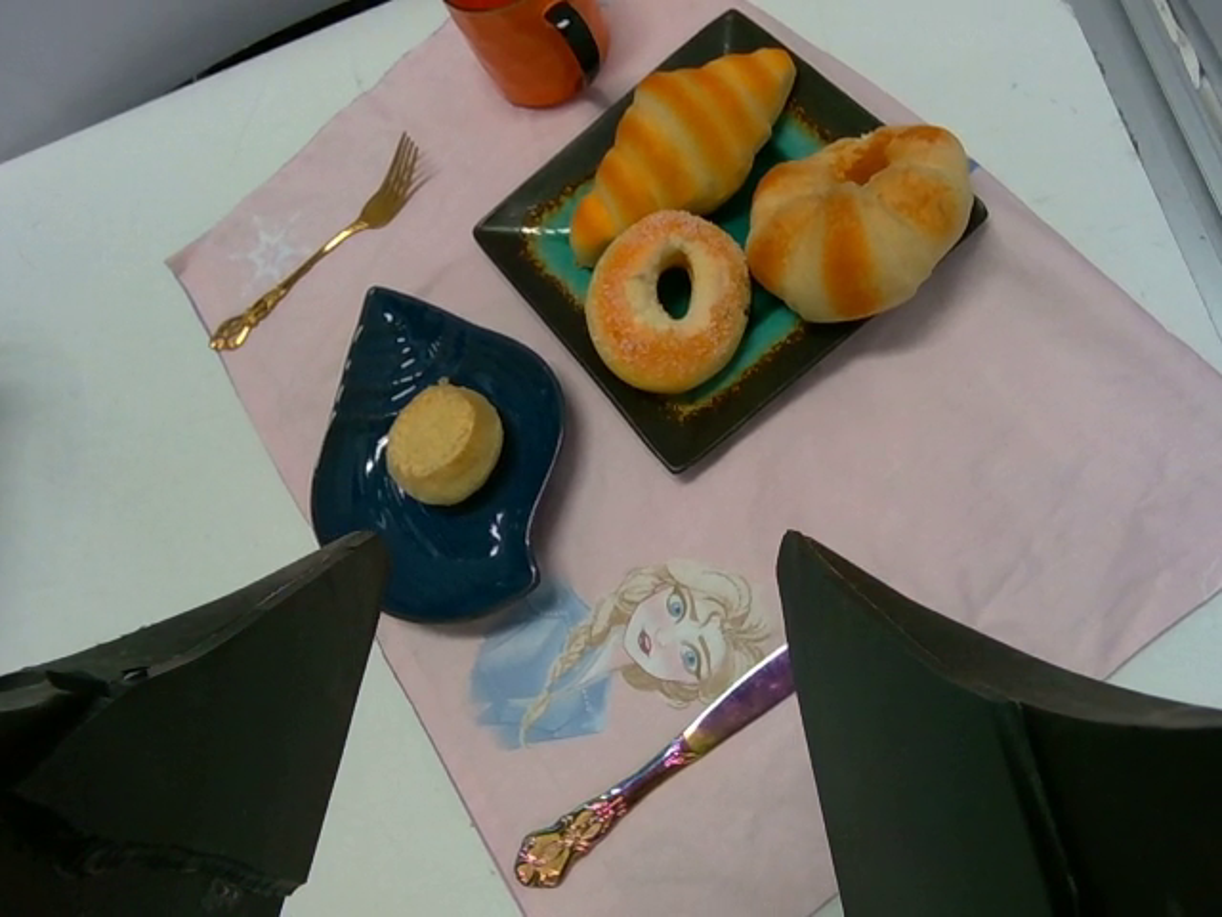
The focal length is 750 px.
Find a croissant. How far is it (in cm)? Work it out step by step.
Location: (682, 130)
Opposite edges: (619, 125), (742, 187)
Size in the image = √((742 - 619)² + (187 - 125)²) = 138 px
Physical size ≈ 7.5 cm
Distance = focal length · physical size / size in the image = 750 · 7.5 / 138 = 40.8 cm
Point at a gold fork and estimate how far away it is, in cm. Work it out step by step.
Location: (314, 260)
Opposite edges: (230, 350), (420, 153)
Size in the image = √((420 - 230)² + (350 - 153)²) = 274 px
Physical size ≈ 19.0 cm
Distance = focal length · physical size / size in the image = 750 · 19.0 / 274 = 52.0 cm
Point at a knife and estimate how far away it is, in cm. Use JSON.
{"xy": [657, 763], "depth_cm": 36.5}
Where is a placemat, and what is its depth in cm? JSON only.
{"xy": [995, 478], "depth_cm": 35.1}
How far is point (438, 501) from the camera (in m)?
0.406
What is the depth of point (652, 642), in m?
0.379
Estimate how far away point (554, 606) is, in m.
0.400
